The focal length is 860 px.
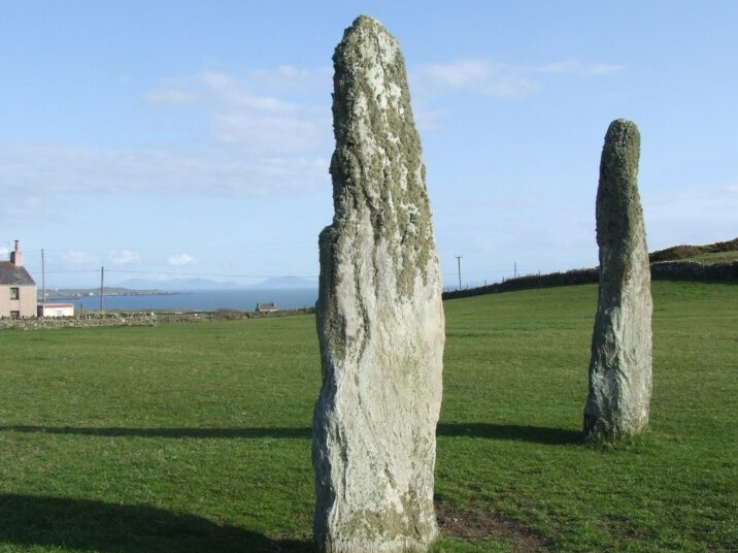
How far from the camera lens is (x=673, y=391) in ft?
66.7

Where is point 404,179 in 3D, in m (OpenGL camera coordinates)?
(0.38, 1.06, -9.29)

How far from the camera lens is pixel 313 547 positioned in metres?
8.77

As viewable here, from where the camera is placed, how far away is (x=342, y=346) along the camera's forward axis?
28.4 feet

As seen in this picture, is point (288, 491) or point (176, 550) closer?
point (176, 550)

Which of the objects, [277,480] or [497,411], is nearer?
[277,480]

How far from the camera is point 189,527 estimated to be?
10.5 meters

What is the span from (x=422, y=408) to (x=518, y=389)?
42.8ft

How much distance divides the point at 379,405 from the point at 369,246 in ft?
5.37

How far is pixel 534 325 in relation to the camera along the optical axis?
140ft

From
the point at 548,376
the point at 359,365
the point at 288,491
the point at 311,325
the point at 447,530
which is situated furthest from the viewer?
the point at 311,325

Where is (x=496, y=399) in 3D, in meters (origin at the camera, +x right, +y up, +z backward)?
(2.97, -2.88, -20.17)

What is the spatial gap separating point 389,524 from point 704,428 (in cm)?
915

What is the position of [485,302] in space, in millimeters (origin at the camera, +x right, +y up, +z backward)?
(8628, -1937, -63546)

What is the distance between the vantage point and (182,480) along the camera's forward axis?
13.0 metres

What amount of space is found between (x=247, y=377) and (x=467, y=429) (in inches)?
434

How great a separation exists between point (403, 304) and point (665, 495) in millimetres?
4932

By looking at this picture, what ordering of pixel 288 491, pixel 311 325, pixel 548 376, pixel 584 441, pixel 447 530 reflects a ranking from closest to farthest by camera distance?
pixel 447 530 → pixel 288 491 → pixel 584 441 → pixel 548 376 → pixel 311 325

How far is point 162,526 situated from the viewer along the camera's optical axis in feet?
34.5

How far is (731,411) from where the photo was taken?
687 inches

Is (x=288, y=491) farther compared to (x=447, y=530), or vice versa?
(x=288, y=491)

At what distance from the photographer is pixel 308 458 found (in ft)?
46.6

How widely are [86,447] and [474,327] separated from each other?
95.8 feet
